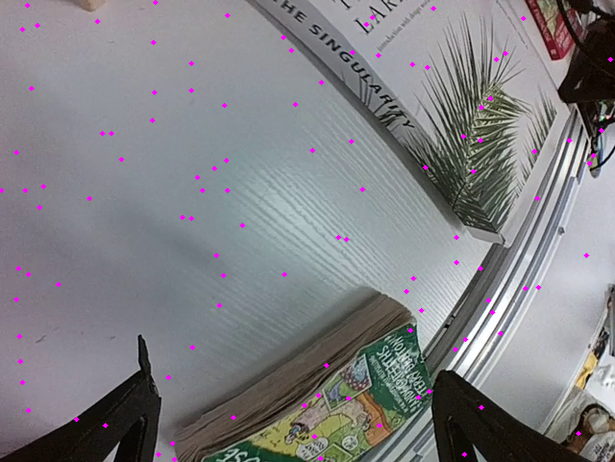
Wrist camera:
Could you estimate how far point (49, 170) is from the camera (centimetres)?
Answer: 15.1
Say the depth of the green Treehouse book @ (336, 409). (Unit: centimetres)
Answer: 21.7
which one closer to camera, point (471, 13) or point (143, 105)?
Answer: point (143, 105)
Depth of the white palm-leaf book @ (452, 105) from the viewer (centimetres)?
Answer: 19.7
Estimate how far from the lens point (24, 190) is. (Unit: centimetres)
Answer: 14.6
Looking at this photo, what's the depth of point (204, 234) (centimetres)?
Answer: 19.2
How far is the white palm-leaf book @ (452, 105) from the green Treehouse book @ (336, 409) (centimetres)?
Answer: 23.2
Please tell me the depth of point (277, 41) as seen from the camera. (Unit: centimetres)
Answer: 18.8
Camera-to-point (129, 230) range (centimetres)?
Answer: 17.4
